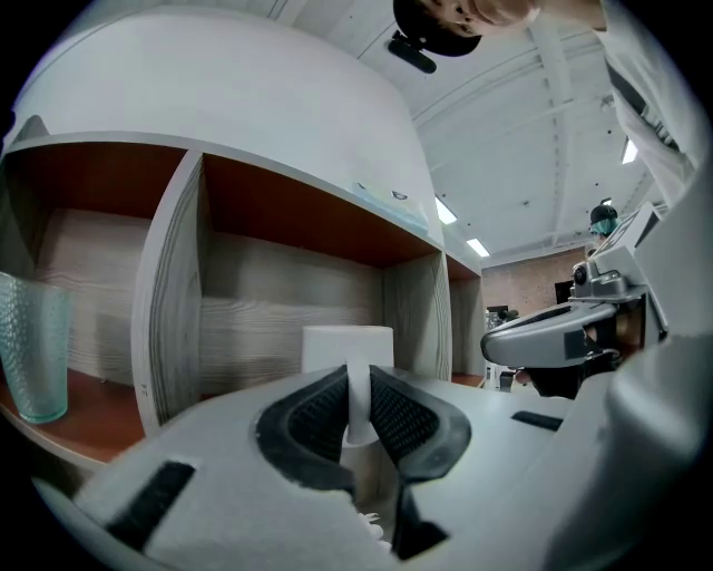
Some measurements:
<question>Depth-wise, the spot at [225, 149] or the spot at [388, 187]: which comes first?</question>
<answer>The spot at [225, 149]</answer>
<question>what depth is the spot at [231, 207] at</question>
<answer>Approx. 13.2 centimetres</answer>
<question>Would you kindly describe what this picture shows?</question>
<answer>A fisheye view shows a gripper with black textured fingers around a white object in front of a wood-grain shelf unit with reddish-brown surfaces, with a clear bluish glass on the left, a person in a dark cap leaning in at the top, and robotic equipment on the right.</answer>
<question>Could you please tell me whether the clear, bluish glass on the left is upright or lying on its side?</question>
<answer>The glass is standing upright.</answer>
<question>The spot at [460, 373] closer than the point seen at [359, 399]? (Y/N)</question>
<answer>N</answer>
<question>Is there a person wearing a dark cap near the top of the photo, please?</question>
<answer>Yes, a person in a dark cap is partly visible at the top.</answer>
